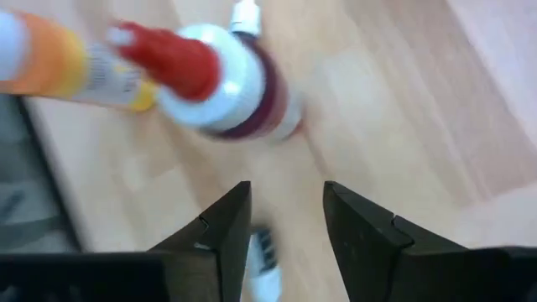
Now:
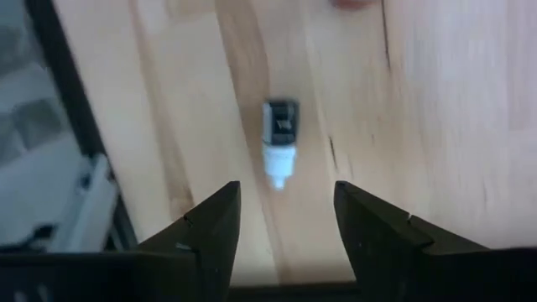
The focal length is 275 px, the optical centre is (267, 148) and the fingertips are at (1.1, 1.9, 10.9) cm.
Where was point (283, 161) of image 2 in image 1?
[269, 285]
